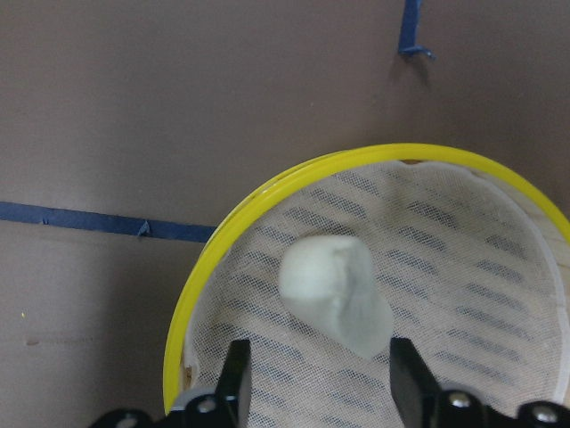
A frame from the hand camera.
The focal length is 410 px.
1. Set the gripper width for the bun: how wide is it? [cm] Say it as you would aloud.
Five centimetres
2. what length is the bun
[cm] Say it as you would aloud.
Seven centimetres
